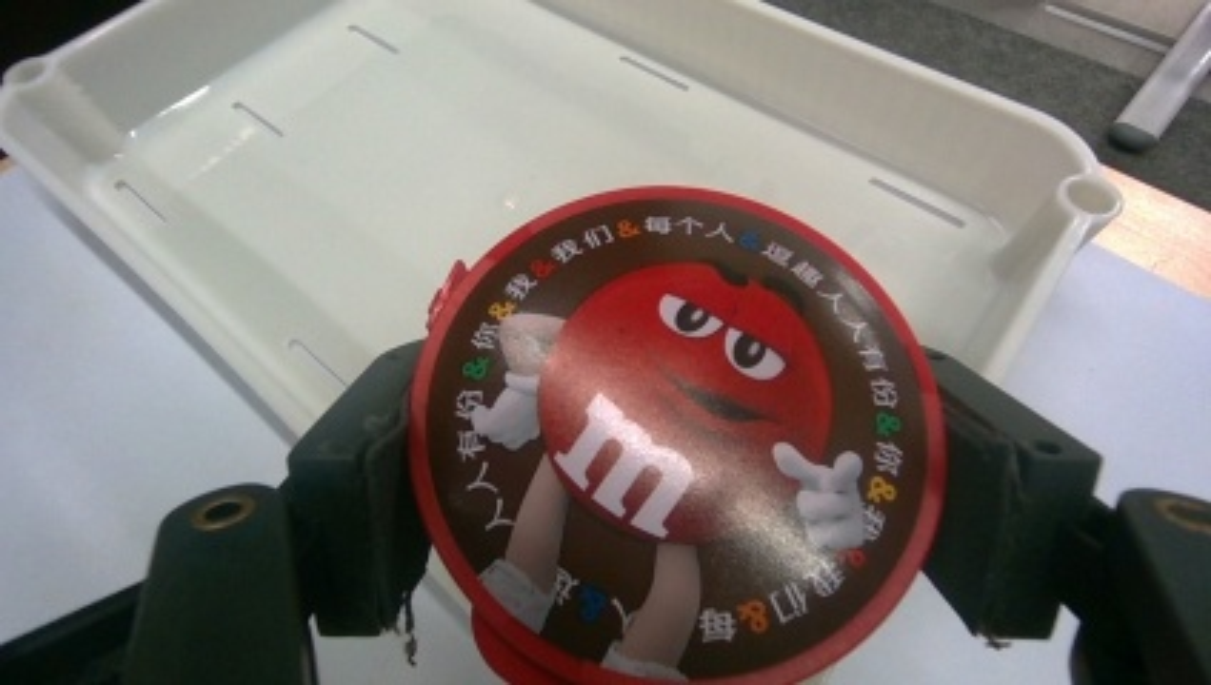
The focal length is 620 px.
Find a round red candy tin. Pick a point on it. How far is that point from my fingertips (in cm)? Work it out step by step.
Where the fingertips would meet: pixel (653, 377), depth: about 11.2 cm
Round red candy tin: pixel (678, 455), depth: about 7.6 cm
Ahead = object depth - fingertip depth = 7.6 - 11.2 = -3.6 cm
Right of the fingertips: about 0.0 cm
Down from the fingertips: about 0.7 cm
Distance = sqrt(ahead^2 + right^2 + down^2) = sqrt((-3.6)^2 + 0.0^2 + 0.7^2) = 3.7 cm
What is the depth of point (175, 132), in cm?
25.4
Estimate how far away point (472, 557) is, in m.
0.072
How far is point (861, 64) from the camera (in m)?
0.204
